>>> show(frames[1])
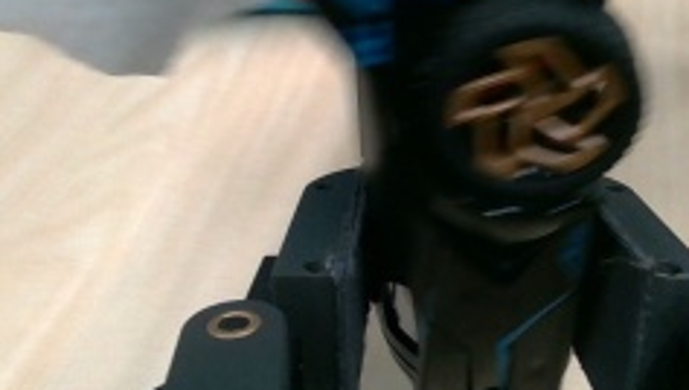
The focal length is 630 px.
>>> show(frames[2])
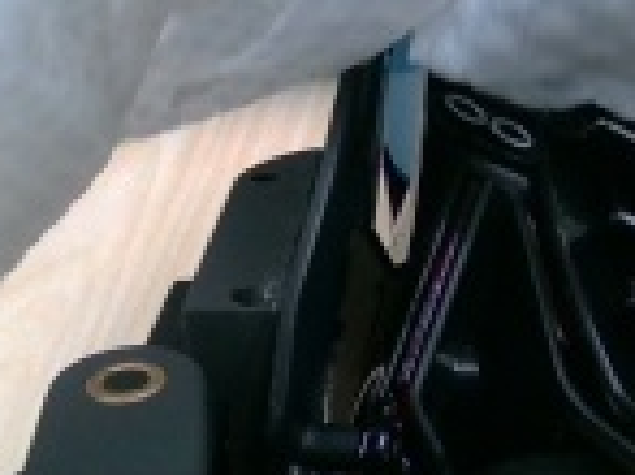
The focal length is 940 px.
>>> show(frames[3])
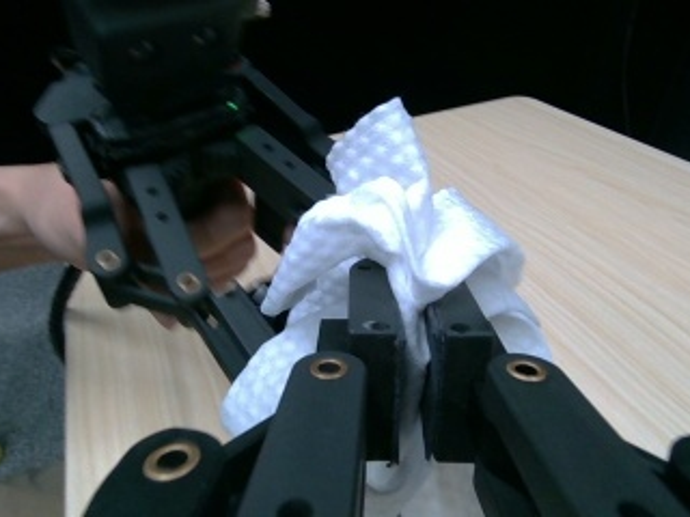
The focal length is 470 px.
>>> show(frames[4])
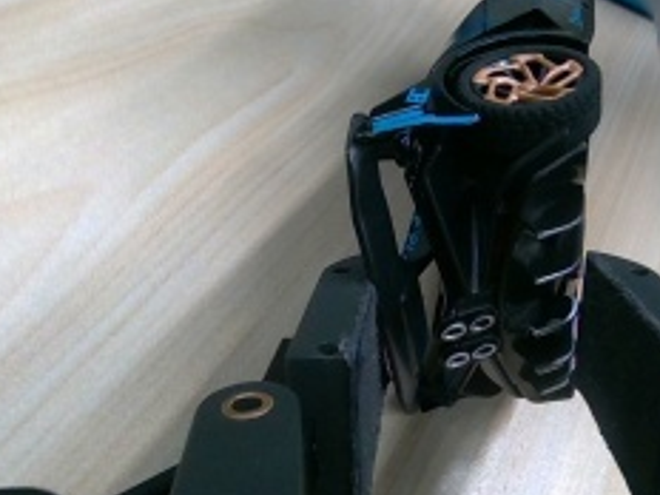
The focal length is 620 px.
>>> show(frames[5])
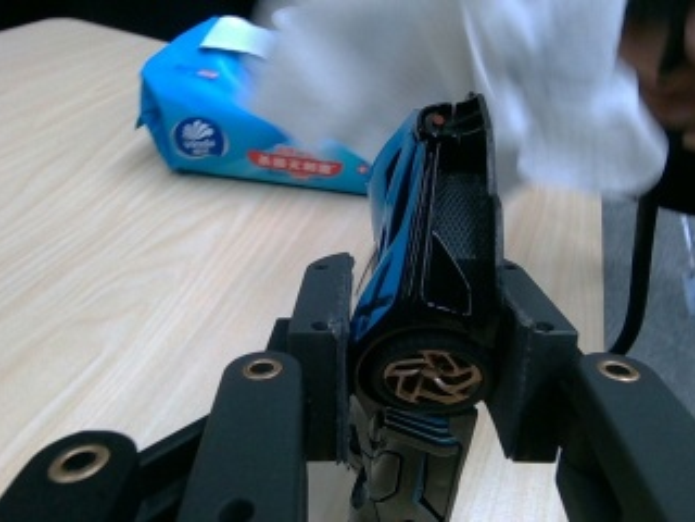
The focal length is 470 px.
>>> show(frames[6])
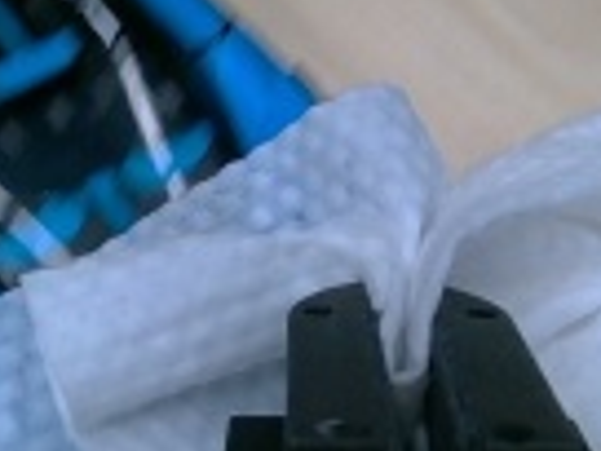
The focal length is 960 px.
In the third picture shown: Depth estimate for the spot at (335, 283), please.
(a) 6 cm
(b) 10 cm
b
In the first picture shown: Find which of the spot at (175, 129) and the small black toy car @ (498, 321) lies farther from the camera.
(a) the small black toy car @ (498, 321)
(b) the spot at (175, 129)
b
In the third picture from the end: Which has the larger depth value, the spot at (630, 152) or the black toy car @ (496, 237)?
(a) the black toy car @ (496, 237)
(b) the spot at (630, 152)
b
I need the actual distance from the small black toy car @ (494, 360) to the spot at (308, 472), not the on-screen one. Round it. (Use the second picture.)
2 cm.
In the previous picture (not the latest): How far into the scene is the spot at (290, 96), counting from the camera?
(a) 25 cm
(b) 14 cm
b
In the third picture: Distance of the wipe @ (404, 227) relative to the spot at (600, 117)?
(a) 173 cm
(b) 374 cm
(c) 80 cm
a
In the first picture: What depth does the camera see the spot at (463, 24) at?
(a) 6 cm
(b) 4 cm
a
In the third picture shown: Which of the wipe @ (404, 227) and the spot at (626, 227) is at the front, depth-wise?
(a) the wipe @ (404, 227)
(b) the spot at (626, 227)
a
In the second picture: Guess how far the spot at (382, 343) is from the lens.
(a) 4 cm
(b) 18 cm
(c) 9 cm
c
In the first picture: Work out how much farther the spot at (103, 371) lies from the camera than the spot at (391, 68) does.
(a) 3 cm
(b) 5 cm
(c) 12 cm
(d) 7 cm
c
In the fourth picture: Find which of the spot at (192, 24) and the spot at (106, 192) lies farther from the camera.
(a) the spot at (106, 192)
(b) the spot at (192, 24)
b
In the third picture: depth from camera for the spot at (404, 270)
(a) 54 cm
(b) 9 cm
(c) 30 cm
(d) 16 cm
b
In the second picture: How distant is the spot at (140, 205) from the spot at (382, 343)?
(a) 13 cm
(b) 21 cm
b
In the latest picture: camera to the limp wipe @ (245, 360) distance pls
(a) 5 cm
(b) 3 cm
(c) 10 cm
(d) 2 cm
c
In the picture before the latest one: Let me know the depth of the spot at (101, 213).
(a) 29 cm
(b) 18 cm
a
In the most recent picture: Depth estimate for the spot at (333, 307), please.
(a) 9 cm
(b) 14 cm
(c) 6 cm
a
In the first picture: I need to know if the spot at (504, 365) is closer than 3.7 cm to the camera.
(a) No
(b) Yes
a
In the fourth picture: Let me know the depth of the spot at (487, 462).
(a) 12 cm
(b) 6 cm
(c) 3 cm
a
